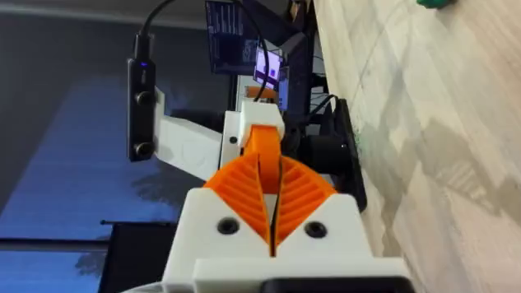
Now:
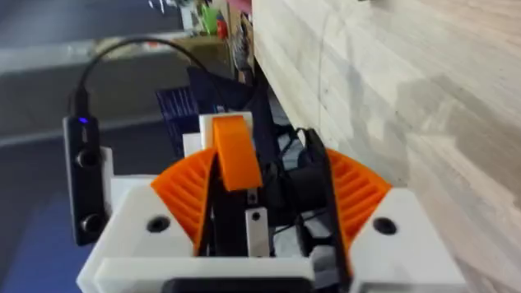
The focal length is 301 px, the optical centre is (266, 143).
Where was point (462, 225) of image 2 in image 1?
[433, 236]
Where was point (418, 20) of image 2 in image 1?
[469, 58]
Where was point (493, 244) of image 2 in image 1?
[448, 258]
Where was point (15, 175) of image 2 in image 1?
[59, 47]
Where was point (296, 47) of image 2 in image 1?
[356, 16]
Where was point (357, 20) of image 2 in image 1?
[419, 25]
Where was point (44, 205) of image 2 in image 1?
[82, 82]
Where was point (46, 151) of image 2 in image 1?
[89, 30]
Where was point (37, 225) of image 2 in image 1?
[74, 100]
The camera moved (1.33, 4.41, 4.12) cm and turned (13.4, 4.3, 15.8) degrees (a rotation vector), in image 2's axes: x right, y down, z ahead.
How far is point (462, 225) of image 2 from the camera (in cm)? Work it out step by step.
In image 1: (433, 236)
Lens distortion: small
With the camera's turn undone = (433, 236) rotated by (-13.4, -4.3, -15.8) degrees = (447, 263)
Parallax in y = 263 - 225 = 38 px
Pixels from centre = 263 - 143 = 120 px
Depth = (focal length * move down - pixels from centre * move ahead) / parallax = (301 * 4.41 - 120 * 4.12) / 38 = (1327.41 - 494.4) / 38 = 833.01 / 38 = 21.9 cm
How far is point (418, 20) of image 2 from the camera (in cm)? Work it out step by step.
In image 1: (469, 58)
Lens distortion: small
With the camera's turn undone = (469, 58) rotated by (-13.4, -4.3, -15.8) degrees = (410, 88)
Parallax in y = 88 - 20 = 68 px
Pixels from centre = 88 - 143 = -55 px
Depth = (focal length * move down - pixels from centre * move ahead) / parallax = (301 * 4.41 - (-55) * 4.12) / 68 = (1327.41 - (-226.6)) / 68 = 1554.01 / 68 = 22.9 cm
